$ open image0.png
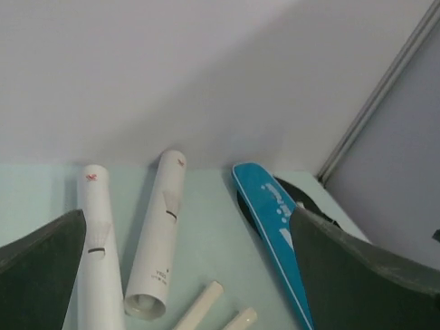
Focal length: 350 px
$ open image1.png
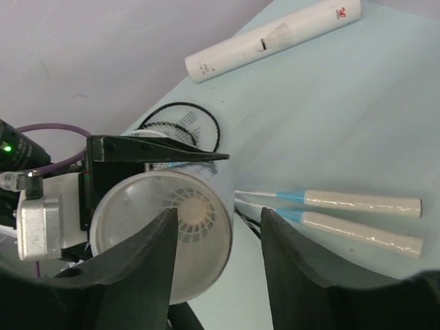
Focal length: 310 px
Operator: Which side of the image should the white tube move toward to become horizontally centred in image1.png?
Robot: Left
